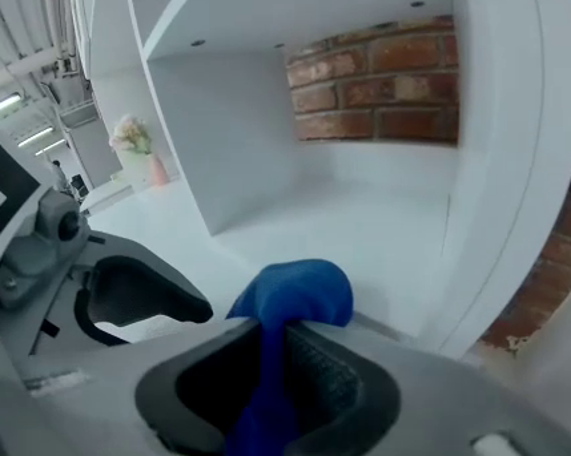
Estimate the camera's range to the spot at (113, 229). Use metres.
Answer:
0.383 m.
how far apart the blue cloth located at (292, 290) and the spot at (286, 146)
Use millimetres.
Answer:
284 mm.
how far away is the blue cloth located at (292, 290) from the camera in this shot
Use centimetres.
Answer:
11.3 cm.
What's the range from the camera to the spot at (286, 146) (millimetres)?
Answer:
334 mm.
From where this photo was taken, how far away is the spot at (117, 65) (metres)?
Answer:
0.457 m.
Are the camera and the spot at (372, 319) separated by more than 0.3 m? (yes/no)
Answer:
No.
